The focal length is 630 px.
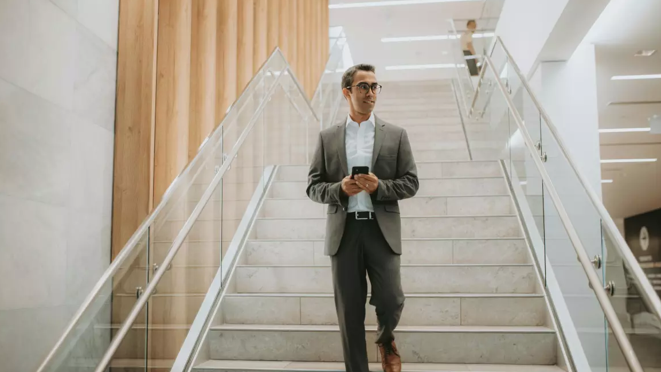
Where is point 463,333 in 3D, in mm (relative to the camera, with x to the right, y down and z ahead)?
(767, 850, 3609)

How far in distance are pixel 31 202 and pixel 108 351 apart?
1316 millimetres

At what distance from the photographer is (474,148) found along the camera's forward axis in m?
7.68

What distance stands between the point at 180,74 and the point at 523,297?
124 inches

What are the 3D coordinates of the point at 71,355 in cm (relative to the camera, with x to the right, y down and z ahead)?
(-110, 72, 266)

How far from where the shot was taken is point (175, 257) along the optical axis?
3.36 meters

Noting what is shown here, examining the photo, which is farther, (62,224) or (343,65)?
(343,65)

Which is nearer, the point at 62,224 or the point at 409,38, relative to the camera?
the point at 62,224

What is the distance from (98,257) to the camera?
13.8 ft

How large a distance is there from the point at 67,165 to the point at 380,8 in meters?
10.4

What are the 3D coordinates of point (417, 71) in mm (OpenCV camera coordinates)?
(2466, -3266, 17852)

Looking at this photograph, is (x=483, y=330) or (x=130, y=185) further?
(x=130, y=185)

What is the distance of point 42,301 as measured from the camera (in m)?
3.63

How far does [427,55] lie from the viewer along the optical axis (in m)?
16.6

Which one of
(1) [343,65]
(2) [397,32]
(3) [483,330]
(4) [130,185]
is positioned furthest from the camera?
(2) [397,32]

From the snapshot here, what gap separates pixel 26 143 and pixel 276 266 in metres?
1.81

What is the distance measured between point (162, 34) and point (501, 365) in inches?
143

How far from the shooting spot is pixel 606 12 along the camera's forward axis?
5.75 meters

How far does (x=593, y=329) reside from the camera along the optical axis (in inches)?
118

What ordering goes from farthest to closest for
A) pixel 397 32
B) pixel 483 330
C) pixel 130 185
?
pixel 397 32, pixel 130 185, pixel 483 330

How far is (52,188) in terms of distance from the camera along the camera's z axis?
12.4ft

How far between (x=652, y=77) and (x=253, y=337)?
6.18 metres

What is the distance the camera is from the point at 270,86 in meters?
5.97
